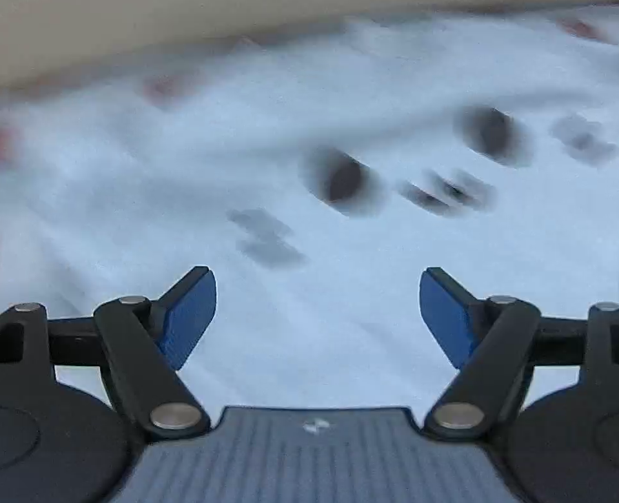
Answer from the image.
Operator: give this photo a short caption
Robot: gripper hovering over a blurry patterned cloth
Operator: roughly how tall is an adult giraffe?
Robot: about 5 metres
Operator: How distant is the point @ (373, 166) from point (468, 423)? Measure in cm.
Robot: 27.4
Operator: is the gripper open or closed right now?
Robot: open
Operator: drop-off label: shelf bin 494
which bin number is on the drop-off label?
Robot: 494
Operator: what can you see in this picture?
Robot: a robot gripper with blue pads, pale fabric with dark printed marks, a beige surface behind
